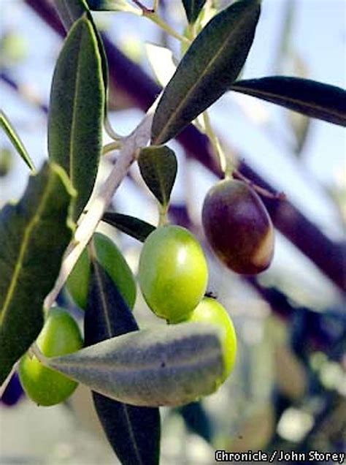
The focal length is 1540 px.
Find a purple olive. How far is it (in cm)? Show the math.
Position in the image: (238, 227)
Endpoints: (220, 181), (257, 273)
Span in the image = √((257 − 220)² + (273 − 181)²) = 99 px
Real span ≈ 2.3 cm
Depth = focal length × real span ÷ span in the image = 1540 × 2.3 ÷ 99 = 35.8 cm
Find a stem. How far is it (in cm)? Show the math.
Position in the image: (101, 202)
Endpoints: (45, 308), (155, 104)
Span in the image = √((155 − 45)² + (308 − 104)²) = 232 px
Real span ≈ 4.9 cm
Depth = focal length × real span ÷ span in the image = 1540 × 4.9 ÷ 232 = 32.5 cm
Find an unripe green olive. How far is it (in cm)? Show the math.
Position in the image: (51, 346)
Endpoints: (39, 404), (65, 310)
Span in the image = √((65 − 39)² + (404 − 310)²) = 98 px
Real span ≈ 2.2 cm
Depth = focal length × real span ÷ span in the image = 1540 × 2.2 ÷ 98 = 34.6 cm
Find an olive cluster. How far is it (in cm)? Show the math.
Position in the image: (163, 281)
Endpoints: (19, 375), (266, 213)
Span in the image = √((266 − 19)² + (375 − 213)²) = 295 px
Real span ≈ 6.5 cm
Depth = focal length × real span ÷ span in the image = 1540 × 6.5 ÷ 295 = 33.9 cm
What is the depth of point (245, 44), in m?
0.328
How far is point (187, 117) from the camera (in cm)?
34.3
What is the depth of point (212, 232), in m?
0.364
